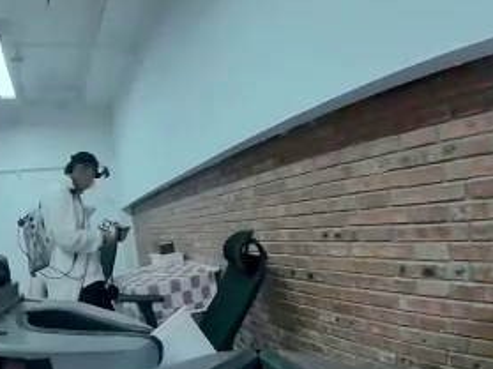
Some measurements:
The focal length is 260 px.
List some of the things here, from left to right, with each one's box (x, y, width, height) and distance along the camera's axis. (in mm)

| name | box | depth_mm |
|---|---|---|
| checkered tablecloth | [115, 261, 102, 62] | 1625 |
| black office chair | [115, 230, 152, 121] | 1113 |

